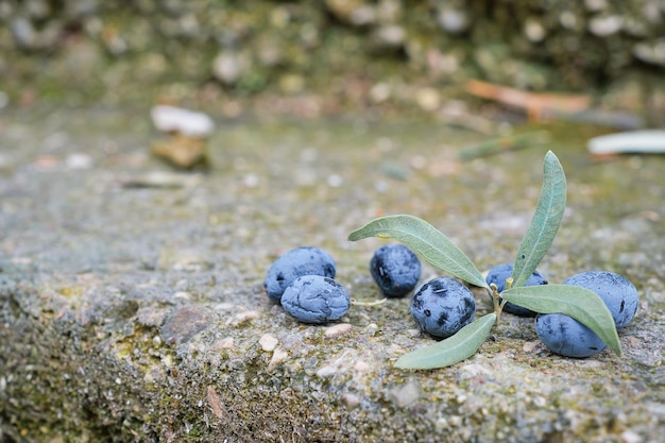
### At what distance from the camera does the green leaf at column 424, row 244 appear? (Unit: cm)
Around 27.5 cm

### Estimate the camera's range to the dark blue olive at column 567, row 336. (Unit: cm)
Around 25.5 cm

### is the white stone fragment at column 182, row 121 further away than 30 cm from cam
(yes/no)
Yes

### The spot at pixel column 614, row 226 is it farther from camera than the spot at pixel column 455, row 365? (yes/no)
Yes

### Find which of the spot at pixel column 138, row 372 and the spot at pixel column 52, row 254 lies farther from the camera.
The spot at pixel column 52, row 254

